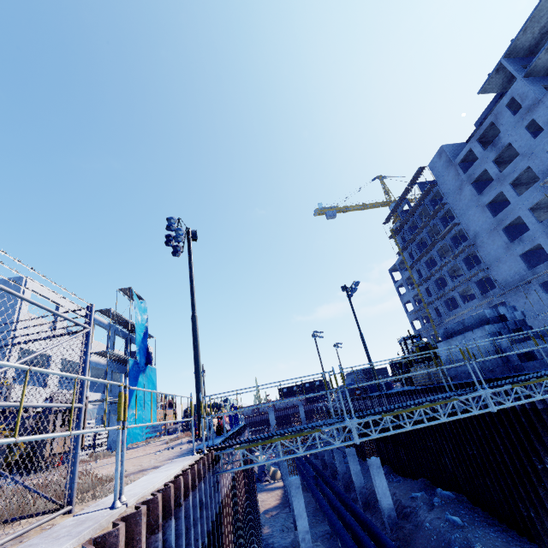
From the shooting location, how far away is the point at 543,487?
35.6ft

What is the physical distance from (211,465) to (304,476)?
27.4 meters

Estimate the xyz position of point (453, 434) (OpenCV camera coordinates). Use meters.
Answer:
(10.19, 9.12, 15.57)

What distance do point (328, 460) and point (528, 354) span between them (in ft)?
81.3

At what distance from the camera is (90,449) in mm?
15844

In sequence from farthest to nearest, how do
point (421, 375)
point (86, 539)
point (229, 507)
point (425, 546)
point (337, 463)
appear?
point (337, 463)
point (421, 375)
point (425, 546)
point (229, 507)
point (86, 539)

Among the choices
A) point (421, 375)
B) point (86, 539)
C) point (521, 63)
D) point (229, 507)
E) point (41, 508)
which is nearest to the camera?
point (86, 539)

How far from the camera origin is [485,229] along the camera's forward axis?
125 feet

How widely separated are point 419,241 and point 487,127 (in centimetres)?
1931

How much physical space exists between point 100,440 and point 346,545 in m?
15.1

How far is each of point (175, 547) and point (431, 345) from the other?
23.5 m

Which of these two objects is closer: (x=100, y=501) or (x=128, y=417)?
(x=100, y=501)

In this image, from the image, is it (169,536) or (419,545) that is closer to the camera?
(169,536)

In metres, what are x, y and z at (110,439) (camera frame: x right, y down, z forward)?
(-19.51, 19.71, 32.59)

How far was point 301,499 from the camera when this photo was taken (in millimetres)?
15664

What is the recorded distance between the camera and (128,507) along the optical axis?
125 inches

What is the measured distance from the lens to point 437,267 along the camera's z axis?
4619 cm

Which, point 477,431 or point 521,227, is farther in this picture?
point 521,227

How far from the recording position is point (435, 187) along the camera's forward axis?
46156 millimetres

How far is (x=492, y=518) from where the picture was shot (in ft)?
44.3

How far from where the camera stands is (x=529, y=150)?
31.1m

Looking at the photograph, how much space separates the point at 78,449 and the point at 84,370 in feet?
3.31

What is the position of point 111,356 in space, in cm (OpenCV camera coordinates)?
(-1468, 748, 2480)
